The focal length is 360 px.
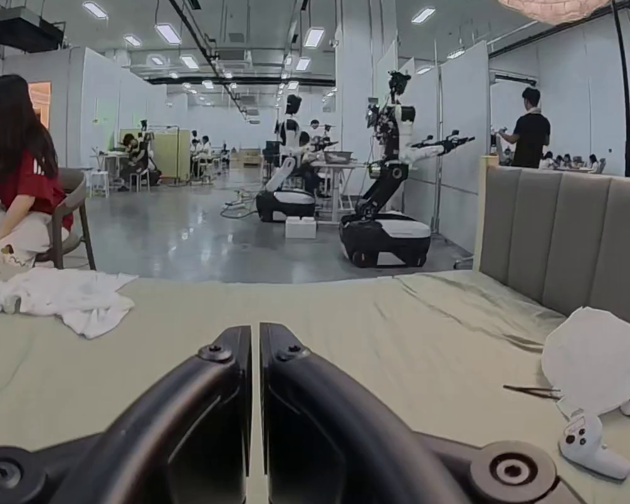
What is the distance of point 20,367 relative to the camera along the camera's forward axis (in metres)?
0.476

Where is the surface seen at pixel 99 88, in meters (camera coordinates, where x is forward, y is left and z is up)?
(5.563, 4.219, 3.074)

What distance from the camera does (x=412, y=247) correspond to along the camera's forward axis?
270.8 centimetres

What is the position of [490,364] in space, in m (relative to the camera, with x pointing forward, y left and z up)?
(0.643, -0.344, -0.232)

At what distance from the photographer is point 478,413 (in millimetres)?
516

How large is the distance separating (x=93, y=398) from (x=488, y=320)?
32.70 inches

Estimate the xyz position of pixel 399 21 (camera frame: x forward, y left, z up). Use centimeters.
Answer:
(640.0, -199.1, 477.6)

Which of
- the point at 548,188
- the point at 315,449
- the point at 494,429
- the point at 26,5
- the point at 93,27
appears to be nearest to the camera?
the point at 315,449

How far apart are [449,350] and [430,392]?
15.1 cm

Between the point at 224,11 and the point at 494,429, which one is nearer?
the point at 494,429

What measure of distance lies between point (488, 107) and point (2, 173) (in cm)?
306.0

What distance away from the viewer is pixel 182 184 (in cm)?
687.8

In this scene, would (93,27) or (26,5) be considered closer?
(26,5)

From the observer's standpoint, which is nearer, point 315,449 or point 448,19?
point 315,449

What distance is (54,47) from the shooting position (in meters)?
5.050

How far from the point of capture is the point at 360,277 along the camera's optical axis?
8.418 feet

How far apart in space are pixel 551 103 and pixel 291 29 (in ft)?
19.969

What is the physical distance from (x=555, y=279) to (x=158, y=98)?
8.131 metres

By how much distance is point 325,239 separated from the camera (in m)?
3.596

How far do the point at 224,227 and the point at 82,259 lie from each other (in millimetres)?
1828

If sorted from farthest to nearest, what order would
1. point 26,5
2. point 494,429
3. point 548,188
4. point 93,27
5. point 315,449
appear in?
point 93,27
point 26,5
point 548,188
point 494,429
point 315,449

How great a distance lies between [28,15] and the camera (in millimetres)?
3918

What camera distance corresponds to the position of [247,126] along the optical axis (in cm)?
713.9
